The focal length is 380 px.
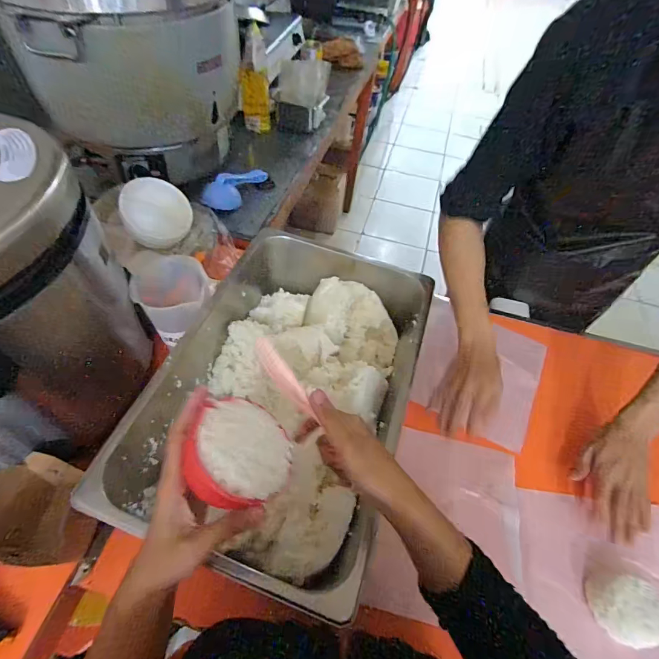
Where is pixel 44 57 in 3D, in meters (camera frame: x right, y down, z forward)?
(-0.539, -0.509, 0.707)

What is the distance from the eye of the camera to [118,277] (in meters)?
0.52

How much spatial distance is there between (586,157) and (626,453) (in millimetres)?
483

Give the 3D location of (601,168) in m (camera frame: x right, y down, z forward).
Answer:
(0.447, -0.263, 0.678)

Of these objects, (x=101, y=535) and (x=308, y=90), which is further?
(x=308, y=90)

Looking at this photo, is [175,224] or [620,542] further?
[175,224]

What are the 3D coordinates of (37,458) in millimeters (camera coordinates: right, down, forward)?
(-396, 175, 472)

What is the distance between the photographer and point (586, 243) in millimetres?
741

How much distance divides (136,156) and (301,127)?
58.6 cm

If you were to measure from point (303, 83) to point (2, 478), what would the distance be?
1.25m

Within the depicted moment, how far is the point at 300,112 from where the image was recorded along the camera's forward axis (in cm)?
123.9

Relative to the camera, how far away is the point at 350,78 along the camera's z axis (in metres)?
1.58

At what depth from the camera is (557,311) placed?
32.35 inches

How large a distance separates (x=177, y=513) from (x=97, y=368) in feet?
1.16

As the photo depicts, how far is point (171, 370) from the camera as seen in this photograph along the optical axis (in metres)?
0.50

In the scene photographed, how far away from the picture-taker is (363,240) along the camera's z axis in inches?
88.39

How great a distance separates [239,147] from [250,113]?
4.00 inches

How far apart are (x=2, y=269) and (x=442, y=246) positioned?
2.032 ft

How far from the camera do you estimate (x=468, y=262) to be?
648mm

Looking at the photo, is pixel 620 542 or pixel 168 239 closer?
pixel 620 542

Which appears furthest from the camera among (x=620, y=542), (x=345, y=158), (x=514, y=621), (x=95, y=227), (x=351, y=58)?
(x=345, y=158)

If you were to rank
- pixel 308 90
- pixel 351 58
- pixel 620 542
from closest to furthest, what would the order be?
1. pixel 620 542
2. pixel 308 90
3. pixel 351 58

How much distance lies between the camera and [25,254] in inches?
13.97
